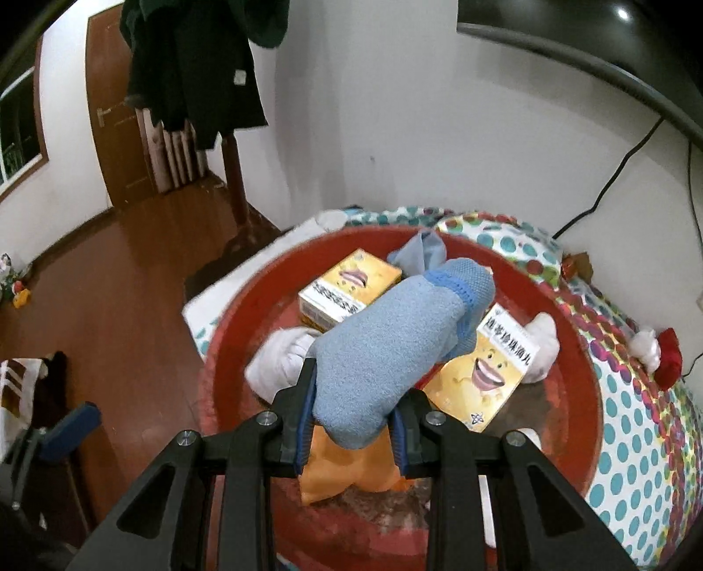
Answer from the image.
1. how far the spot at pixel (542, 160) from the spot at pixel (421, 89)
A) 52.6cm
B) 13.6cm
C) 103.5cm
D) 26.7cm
D
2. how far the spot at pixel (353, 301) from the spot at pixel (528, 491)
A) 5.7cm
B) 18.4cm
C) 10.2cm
B
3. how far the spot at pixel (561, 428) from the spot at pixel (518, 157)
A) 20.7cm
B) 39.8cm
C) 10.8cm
B
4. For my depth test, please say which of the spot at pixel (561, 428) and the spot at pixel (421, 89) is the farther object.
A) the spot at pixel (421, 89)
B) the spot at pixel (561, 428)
A
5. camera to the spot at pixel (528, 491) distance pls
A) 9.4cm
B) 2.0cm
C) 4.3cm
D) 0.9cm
C
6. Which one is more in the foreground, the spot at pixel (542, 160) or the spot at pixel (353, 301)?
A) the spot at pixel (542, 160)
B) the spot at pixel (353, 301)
B
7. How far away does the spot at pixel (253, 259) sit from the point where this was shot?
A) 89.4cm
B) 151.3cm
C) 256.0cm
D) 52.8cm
D
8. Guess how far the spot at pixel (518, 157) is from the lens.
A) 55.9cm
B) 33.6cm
B
